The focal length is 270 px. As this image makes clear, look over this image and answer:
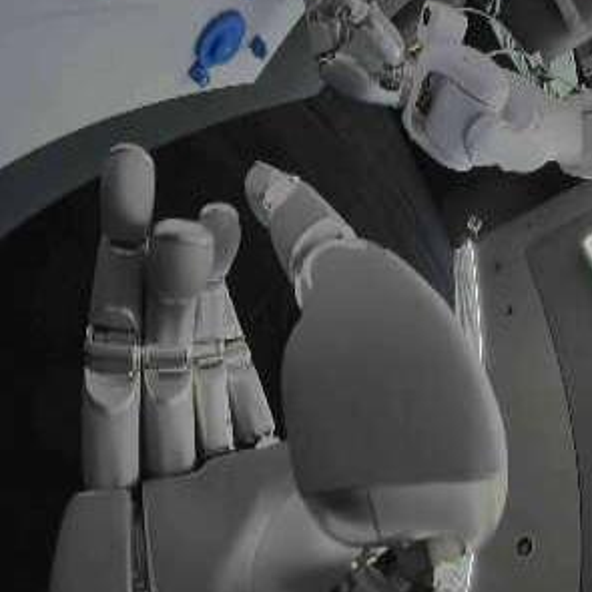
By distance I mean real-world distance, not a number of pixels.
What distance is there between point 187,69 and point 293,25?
0.177 meters

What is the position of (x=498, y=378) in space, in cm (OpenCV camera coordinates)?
(128.4, 42.0, 141.2)

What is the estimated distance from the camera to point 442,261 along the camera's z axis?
214.1 cm

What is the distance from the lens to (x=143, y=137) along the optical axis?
0.947 ft

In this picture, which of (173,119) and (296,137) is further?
(296,137)

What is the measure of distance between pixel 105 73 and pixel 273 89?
1.328 feet

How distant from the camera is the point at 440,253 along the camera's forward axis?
2163 millimetres

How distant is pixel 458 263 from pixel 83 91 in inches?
108.88

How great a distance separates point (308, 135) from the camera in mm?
1191

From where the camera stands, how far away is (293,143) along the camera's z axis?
1.103m

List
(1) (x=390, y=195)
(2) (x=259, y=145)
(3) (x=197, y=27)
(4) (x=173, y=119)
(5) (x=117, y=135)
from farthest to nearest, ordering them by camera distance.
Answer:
(1) (x=390, y=195)
(2) (x=259, y=145)
(4) (x=173, y=119)
(5) (x=117, y=135)
(3) (x=197, y=27)

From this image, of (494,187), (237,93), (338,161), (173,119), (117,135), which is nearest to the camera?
(117,135)

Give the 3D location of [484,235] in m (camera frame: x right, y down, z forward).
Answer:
(1.846, -0.456, 2.253)

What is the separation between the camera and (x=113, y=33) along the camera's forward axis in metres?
0.133

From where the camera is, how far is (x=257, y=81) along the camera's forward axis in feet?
1.345

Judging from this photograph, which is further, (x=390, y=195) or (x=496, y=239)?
(x=496, y=239)

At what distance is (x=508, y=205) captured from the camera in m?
2.082

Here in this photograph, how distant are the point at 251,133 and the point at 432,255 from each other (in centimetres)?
164.2

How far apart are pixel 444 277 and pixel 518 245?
29.08 inches

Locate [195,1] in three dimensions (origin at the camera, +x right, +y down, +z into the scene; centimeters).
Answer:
(-8.4, -20.4, 16.8)

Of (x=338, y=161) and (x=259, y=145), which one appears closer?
(x=259, y=145)

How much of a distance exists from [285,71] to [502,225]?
2.643 meters

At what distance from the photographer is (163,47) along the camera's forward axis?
0.614 feet
